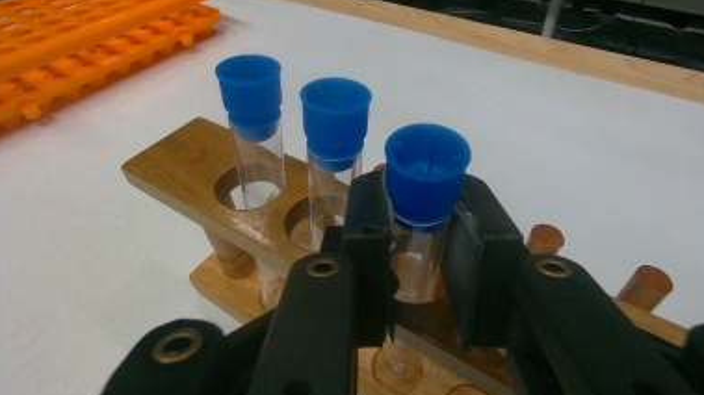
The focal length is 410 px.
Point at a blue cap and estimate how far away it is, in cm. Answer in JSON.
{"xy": [247, 73], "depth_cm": 10.5}
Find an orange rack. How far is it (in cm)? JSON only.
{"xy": [75, 32], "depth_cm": 30.0}
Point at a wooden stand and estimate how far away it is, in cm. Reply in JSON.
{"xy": [182, 171], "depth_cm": 13.5}
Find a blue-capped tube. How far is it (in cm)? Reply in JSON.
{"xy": [335, 97], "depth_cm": 9.5}
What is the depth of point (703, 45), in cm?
163.8
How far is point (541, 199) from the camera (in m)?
0.24
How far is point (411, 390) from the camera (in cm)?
15.1
